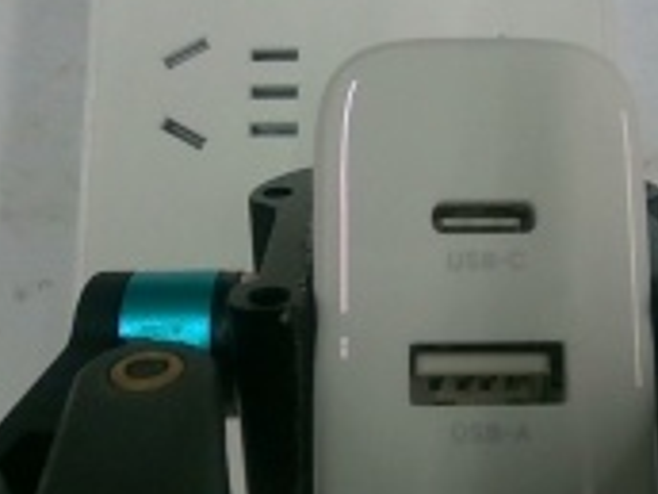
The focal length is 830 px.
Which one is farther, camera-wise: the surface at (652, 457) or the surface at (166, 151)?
The surface at (166, 151)

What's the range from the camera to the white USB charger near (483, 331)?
83 millimeters

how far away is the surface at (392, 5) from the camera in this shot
138 millimeters

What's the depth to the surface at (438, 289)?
85 millimeters

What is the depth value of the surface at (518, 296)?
84 millimeters

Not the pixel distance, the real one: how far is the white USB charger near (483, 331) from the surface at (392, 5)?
73 millimeters

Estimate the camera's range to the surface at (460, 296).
84 millimeters

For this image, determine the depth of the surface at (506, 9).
137 millimeters

